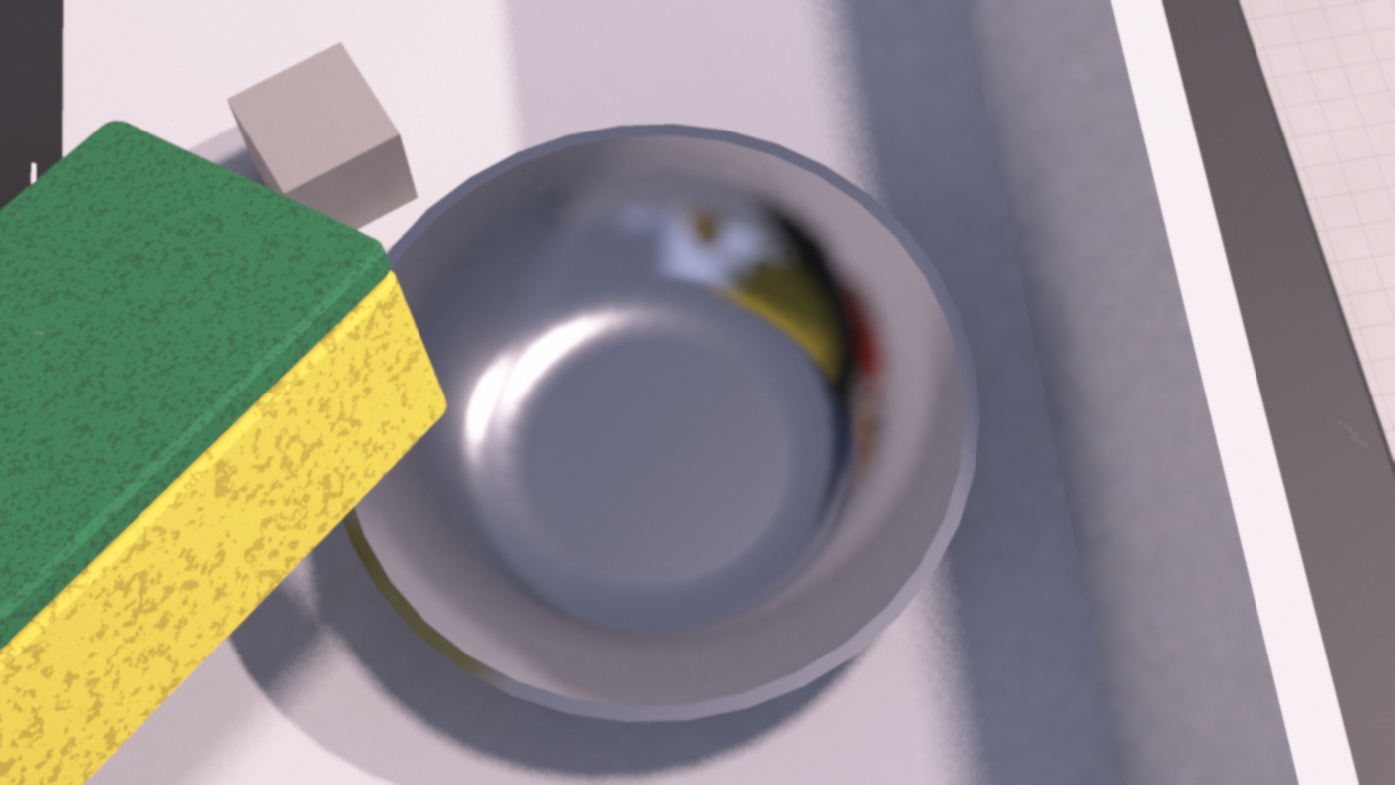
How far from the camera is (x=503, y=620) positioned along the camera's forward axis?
42.3cm

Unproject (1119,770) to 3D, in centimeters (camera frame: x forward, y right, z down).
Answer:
(42.3, 8.5, 7.6)

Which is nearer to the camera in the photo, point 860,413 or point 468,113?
point 860,413

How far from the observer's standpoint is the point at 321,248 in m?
0.326

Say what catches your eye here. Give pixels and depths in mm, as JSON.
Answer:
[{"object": "cube", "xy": [326, 139], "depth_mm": 455}]

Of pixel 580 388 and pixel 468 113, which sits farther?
pixel 468 113

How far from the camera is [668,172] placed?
453 millimetres

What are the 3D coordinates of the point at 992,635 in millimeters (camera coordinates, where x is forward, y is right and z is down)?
(435, 61, 50)

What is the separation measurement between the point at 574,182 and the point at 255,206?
4.96 inches

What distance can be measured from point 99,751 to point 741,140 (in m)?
0.197

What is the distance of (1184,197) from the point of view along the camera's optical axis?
0.343m

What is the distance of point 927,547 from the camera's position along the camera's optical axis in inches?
16.11

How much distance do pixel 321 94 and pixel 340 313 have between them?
5.94 inches

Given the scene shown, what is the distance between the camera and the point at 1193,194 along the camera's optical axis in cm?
34.4

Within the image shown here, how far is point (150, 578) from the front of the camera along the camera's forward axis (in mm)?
310

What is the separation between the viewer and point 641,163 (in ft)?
1.483

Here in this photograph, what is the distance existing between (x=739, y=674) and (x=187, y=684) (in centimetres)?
11.7

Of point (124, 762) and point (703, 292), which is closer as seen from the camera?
point (124, 762)
